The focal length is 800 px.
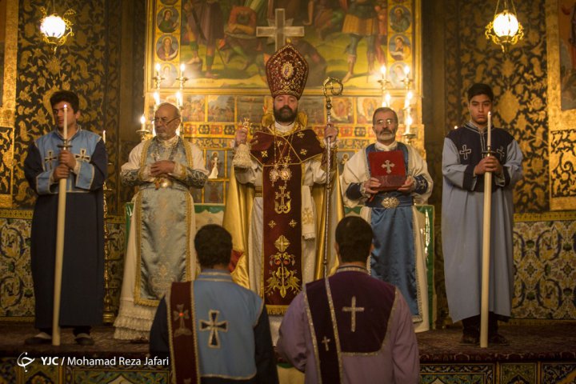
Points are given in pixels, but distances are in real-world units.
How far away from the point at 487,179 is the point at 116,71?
5827 mm

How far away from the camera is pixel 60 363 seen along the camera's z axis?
5945 mm

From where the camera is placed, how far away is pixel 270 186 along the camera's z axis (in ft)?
22.8

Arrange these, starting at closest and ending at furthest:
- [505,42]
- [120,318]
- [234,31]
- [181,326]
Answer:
[181,326] < [120,318] < [505,42] < [234,31]

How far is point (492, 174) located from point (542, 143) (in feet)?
10.8

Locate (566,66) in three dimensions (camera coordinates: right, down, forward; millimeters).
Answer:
(3288, -1490, 9477)

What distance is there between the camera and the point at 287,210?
271 inches

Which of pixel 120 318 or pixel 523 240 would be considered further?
pixel 523 240

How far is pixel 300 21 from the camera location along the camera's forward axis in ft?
33.9

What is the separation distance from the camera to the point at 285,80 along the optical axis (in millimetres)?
7027

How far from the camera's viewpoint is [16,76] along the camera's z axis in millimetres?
9445

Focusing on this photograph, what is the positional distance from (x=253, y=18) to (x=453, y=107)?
9.45 ft

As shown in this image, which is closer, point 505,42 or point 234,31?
point 505,42

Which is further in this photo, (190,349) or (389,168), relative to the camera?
(389,168)

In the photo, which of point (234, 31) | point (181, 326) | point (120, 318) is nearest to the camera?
point (181, 326)

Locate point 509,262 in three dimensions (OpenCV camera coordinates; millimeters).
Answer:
(1858, 595, 6730)

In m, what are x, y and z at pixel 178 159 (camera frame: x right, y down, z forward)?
(-0.98, -0.29, 7.18)

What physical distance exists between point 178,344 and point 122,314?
9.02 feet

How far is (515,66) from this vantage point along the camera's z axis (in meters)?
9.96

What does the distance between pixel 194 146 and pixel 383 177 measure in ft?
5.68

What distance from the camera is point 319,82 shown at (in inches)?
400

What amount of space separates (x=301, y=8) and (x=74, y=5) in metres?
2.88

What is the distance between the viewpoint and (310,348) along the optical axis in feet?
14.1
